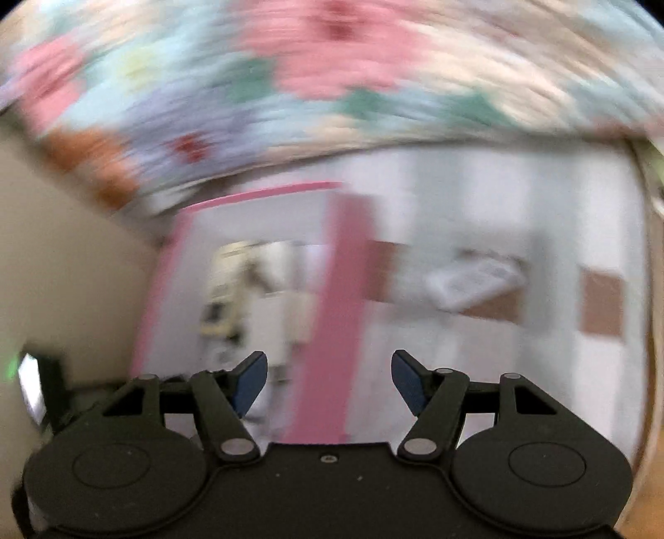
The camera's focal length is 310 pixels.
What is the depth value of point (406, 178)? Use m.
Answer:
Estimated at 0.312 meters.
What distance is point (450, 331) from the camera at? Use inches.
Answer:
It's roughly 10.8 inches from the lens.
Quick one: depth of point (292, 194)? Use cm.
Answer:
Close to 28.0 centimeters.
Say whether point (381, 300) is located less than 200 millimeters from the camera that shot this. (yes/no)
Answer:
No.
